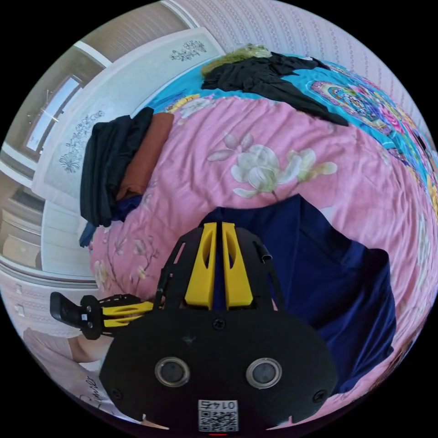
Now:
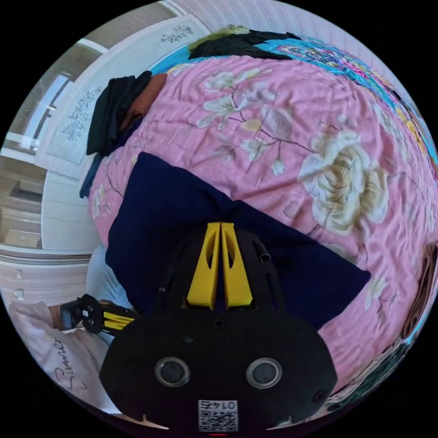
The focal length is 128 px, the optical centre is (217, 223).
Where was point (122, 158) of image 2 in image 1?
[122, 250]
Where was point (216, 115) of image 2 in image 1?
hidden
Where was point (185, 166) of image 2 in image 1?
hidden
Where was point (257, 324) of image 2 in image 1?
on the gripper
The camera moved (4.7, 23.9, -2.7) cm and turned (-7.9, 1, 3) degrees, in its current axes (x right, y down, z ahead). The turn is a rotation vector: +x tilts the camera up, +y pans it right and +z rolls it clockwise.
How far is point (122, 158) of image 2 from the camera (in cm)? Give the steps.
In image 1: (122, 250)
Lens distortion: too large to triangulate
Estimated depth ≈ 29.6 cm
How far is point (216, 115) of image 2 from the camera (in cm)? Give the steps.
In image 1: hidden, so can't triangulate
Estimated depth ≈ 19.1 cm
